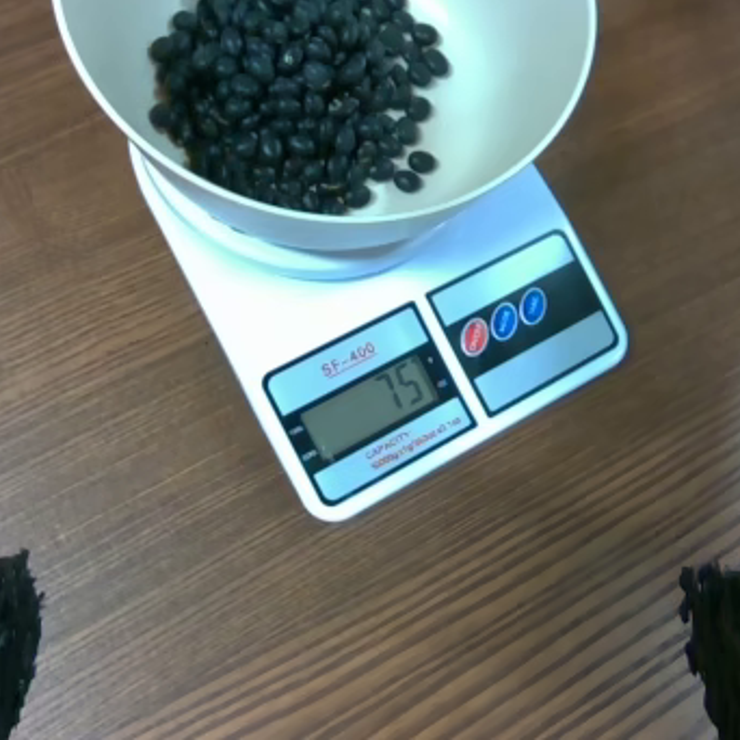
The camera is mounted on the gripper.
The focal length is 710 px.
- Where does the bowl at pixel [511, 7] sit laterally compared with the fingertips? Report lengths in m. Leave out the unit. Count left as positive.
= -0.049
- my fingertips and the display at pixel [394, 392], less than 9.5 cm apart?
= no
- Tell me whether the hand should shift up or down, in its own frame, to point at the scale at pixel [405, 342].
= down
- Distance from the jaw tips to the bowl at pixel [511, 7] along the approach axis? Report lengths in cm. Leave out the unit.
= 22.1
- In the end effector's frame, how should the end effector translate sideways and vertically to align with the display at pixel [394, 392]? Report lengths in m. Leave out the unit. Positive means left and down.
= -0.006, 0.062
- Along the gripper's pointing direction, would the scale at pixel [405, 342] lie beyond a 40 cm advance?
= no
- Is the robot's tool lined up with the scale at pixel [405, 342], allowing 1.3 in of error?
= no
